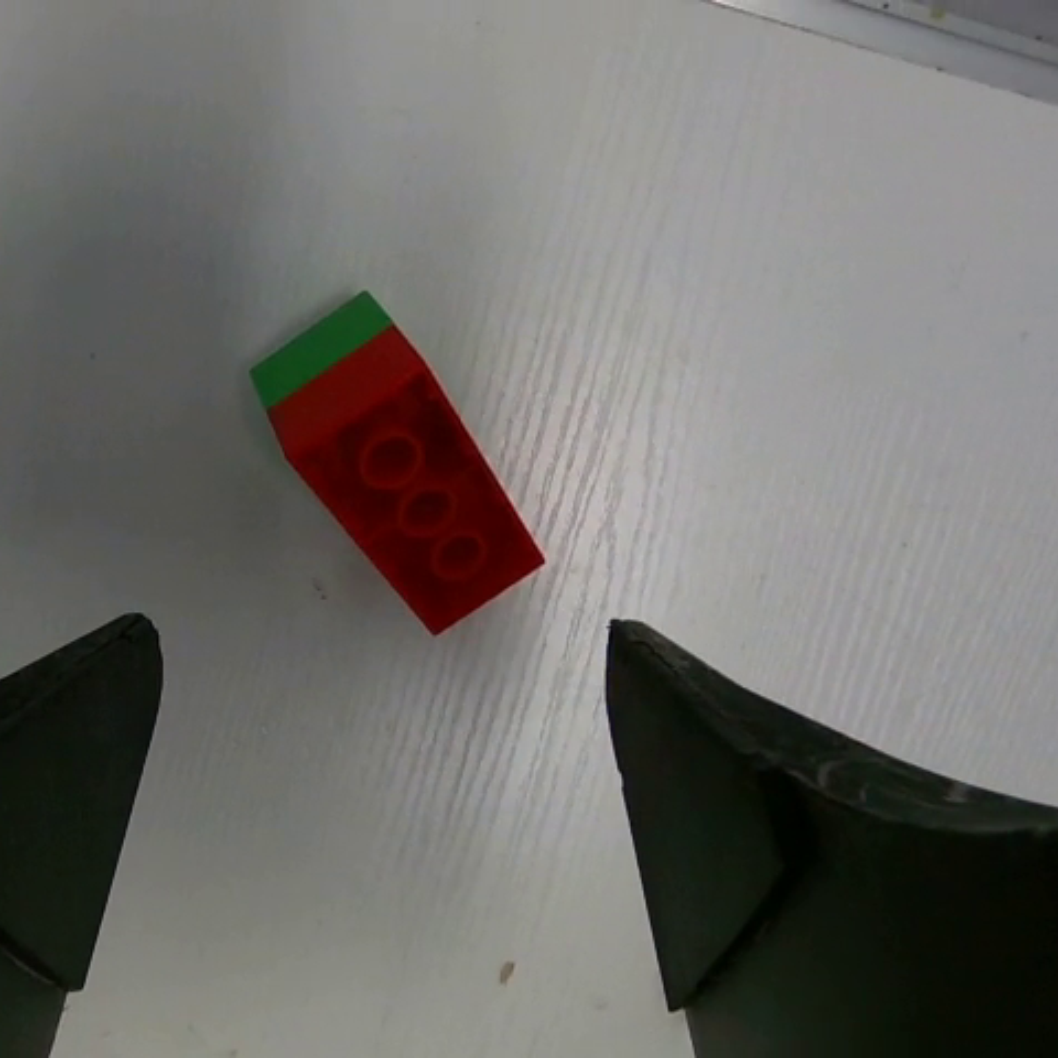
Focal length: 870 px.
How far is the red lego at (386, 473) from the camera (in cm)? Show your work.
Physical size ≈ 3.1 cm
Opposite edges: (332, 510), (461, 424)
Apparent size = √((461 - 332)² + (510 - 424)²) = 155 px
Depth = focal length · physical size / apparent size = 870 · 3.1 / 155 = 17.4 cm
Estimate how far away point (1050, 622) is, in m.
0.227
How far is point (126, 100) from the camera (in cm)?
19.3
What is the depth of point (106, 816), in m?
0.124
